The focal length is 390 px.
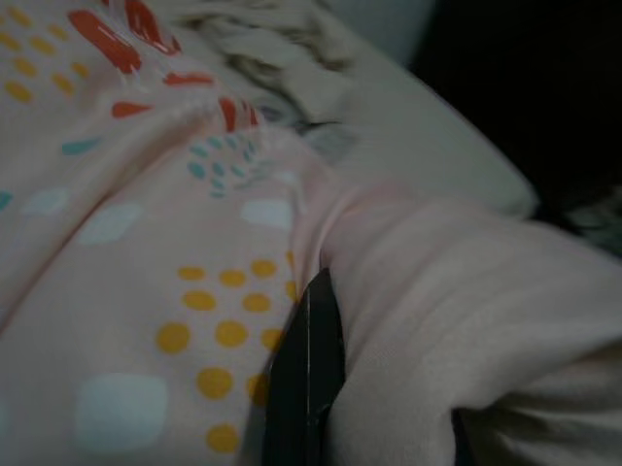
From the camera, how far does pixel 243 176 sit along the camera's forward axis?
5.39 inches

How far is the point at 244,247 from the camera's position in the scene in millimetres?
108

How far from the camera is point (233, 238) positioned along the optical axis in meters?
0.109

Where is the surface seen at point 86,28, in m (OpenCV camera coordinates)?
(-0.091, -0.080, 0.158)

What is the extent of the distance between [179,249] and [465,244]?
0.219 ft

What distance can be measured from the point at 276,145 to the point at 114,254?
0.088 meters

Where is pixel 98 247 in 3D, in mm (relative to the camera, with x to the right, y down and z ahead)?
(-50, 4, 92)

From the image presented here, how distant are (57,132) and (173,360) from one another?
9.3 centimetres

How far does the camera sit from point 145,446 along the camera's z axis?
0.068 metres

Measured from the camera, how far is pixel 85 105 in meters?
0.139

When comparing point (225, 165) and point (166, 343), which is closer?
point (166, 343)

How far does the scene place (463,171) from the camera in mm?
846

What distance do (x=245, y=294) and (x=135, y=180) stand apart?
0.054m

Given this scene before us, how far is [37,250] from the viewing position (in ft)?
0.298

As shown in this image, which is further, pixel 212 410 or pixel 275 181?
pixel 275 181

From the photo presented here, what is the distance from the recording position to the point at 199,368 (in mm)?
77

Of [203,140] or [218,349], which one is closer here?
[218,349]

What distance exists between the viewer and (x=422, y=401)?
0.191 ft

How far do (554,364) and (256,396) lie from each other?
5.3 cm

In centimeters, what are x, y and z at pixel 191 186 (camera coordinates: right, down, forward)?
(-3.7, -1.3, 12.0)
